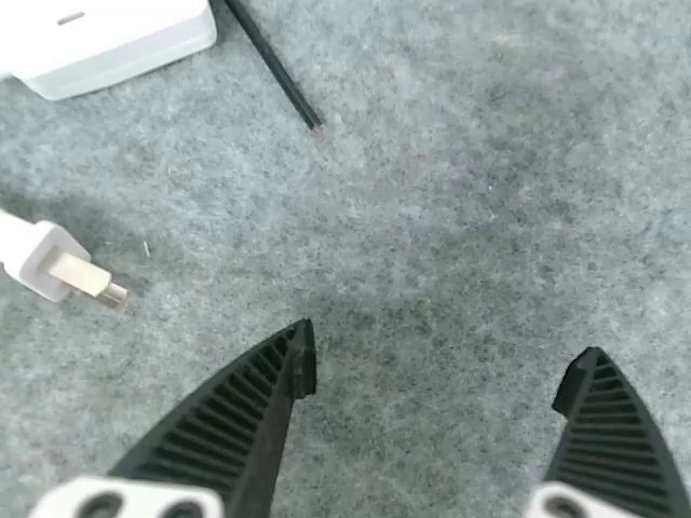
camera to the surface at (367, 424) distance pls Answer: 14 cm.
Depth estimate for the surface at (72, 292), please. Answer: 13 cm.
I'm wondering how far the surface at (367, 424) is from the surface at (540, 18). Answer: 13 cm.
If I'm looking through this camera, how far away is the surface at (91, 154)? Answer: 13 cm.
